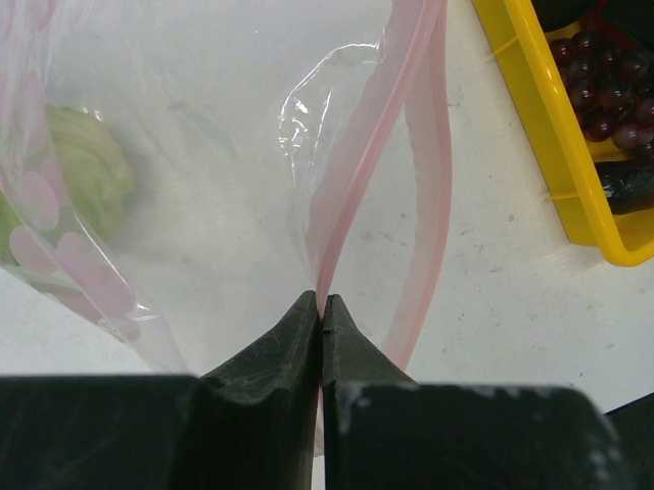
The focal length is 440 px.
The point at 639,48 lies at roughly 29 cm from the camera.
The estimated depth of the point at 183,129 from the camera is 32 cm.
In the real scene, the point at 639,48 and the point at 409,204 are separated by 19 cm, point to point.
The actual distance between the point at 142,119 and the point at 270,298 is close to 16 cm.
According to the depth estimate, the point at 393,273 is 35 cm from the camera.
